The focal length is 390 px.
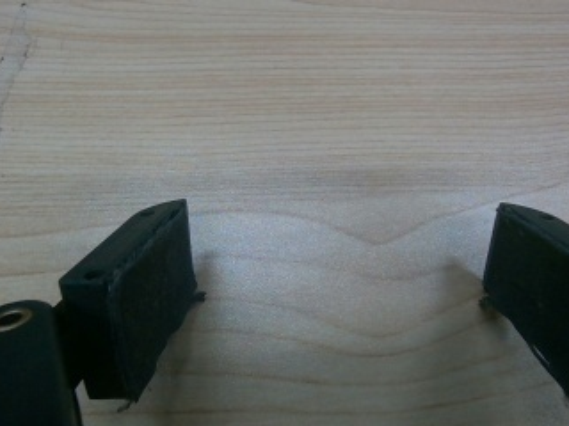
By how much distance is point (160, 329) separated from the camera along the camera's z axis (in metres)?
0.075

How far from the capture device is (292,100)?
0.131 m

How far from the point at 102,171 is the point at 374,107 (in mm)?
90

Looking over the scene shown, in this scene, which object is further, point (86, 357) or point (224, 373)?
point (224, 373)

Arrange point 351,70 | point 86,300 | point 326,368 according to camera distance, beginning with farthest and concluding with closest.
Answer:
1. point 351,70
2. point 326,368
3. point 86,300

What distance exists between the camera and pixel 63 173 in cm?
12.3

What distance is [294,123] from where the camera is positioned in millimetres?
127

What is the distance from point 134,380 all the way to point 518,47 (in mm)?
161

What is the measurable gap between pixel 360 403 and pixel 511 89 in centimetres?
11.4

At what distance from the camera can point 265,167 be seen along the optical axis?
0.120m

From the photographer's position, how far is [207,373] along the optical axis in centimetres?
9.4

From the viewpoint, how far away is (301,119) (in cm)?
12.7

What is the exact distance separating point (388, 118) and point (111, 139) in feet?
0.298

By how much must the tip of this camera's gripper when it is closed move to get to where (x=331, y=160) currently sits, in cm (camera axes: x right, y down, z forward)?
(-0.1, -2.4, 0.7)

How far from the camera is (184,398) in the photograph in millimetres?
92

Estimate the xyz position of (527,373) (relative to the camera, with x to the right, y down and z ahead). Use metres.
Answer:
(0.059, 0.039, 0.090)

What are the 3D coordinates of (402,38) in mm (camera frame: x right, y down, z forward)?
(45, -66, 142)

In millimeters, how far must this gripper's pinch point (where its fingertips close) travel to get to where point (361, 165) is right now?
24

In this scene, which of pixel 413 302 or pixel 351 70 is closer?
pixel 413 302

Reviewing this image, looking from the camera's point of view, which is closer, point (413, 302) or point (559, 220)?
point (559, 220)

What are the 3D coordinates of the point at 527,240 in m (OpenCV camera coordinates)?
(0.048, 0.005, 0.074)

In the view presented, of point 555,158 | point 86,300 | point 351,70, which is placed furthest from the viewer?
point 351,70

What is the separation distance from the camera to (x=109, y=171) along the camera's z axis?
0.122m

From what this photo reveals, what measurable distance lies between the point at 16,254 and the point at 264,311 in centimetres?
7.2

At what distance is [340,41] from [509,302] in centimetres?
10.8

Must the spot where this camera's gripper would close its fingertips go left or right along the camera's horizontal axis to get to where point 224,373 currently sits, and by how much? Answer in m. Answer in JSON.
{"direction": "left", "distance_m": 0.030}

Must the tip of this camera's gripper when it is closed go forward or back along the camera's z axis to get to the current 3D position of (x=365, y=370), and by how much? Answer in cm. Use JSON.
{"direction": "back", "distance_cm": 2.1}
